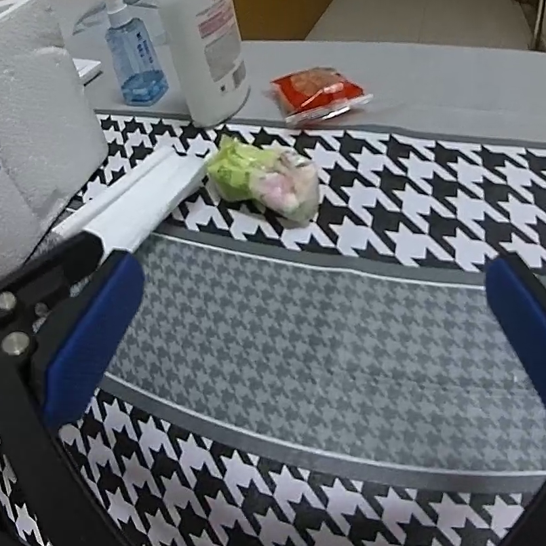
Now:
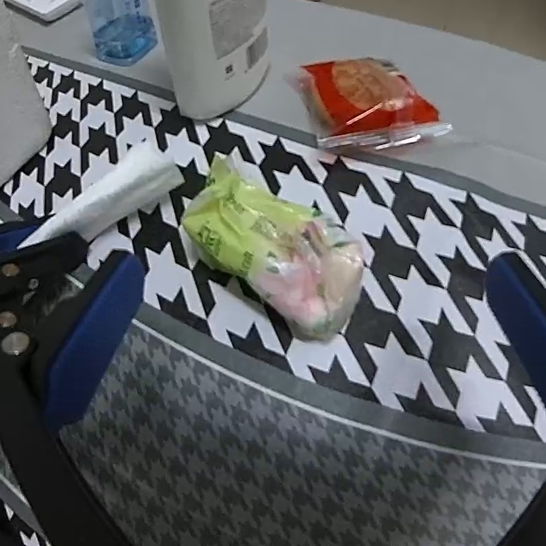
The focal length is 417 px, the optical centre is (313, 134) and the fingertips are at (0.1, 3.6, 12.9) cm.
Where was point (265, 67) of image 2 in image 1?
[247, 87]
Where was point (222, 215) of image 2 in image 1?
[230, 159]
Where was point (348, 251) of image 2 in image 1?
[307, 167]
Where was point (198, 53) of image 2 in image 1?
[202, 81]
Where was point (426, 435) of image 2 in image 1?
[377, 270]
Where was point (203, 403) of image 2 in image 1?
[232, 275]
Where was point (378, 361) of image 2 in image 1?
[338, 232]
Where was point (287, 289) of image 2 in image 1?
[272, 188]
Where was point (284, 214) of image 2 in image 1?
[266, 155]
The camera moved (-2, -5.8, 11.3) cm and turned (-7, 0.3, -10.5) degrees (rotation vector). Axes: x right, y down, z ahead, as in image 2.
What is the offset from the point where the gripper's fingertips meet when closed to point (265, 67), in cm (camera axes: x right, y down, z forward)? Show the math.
Match in image 1: (247, 87)
Lens distortion: small
Without the rotation = (247, 87) rotated by (7, -0.3, 10.5) degrees = (258, 23)
Shift in y = 23 − 67 = -44 px
Pixels from centre = 23 − 134 = -111 px
Depth = (focal length × move down − pixels from centre × move ahead) / shift = (417 × (-5.8) − (-111) × 11.3) / (-44) = (-2418.6 − (-1254.3)) / (-44) = -1164.3 / (-44) = 26.5 cm
Right of the camera = (x − centre x) × depth / focal length = (265 − 313) × 26.5 / 417 = -3.1 cm
Down from the camera = (y − centre y) × depth / focal length = (67 − 134) × 26.5 / 417 = -4.3 cm
Offset = (right, down, depth) − fingertips = (-3.1, -4.3, 26.5) − (0.1, 3.6, 12.9) = (-3.2, -7.9, 13.6) cm
If I closed now, would that point be between the fingertips? no
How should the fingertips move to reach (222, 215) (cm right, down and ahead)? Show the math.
Match in image 1: (230, 159)
Lens distortion: small
Without the rotation = (230, 159) rotated by (7, -0.3, 10.5) degrees = (229, 92)
Shift in y = 92 − 215 = -123 px
Pixels from centre = 92 − 134 = -42 px
Depth = (focal length × move down − pixels from centre × move ahead) / shift = (417 × (-5.8) − (-42) × 11.3) / (-123) = (-2418.6 − (-474.6)) / (-123) = -1944 / (-123) = 15.8 cm
Right of the camera = (x − centre x) × depth / focal length = (222 − 313) × 15.8 / 417 = -3.4 cm
Down from the camera = (y − centre y) × depth / focal length = (215 − 134) × 15.8 / 417 = 3.1 cm
Offset = (right, down, depth) − fingertips = (-3.4, 3.1, 15.8) − (0.1, 3.6, 12.9) = (-3.5, -0.5, 2.9) cm
If I closed now, would that point be between the fingertips? no
